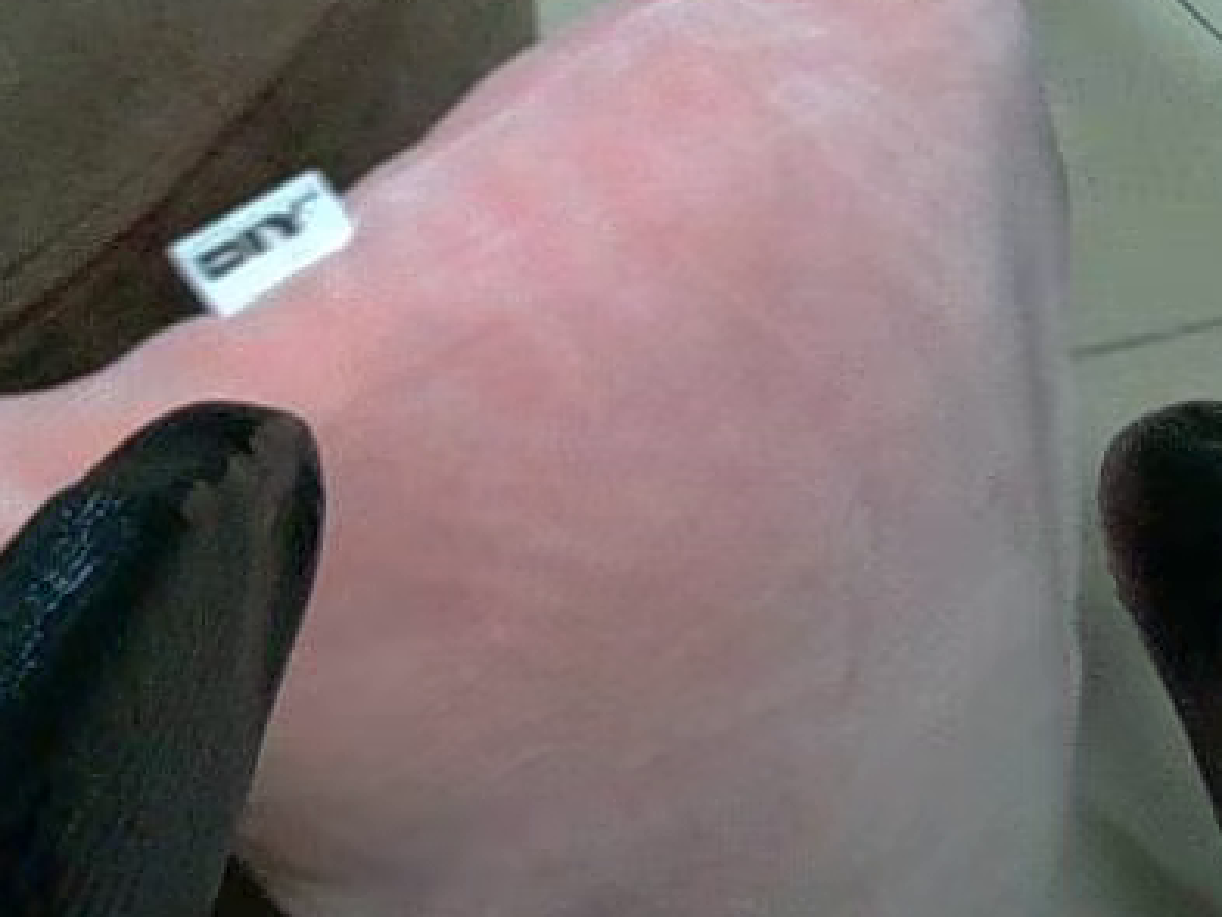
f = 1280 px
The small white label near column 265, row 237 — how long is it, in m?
about 0.032 metres
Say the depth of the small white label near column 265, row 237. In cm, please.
about 22.9 centimetres
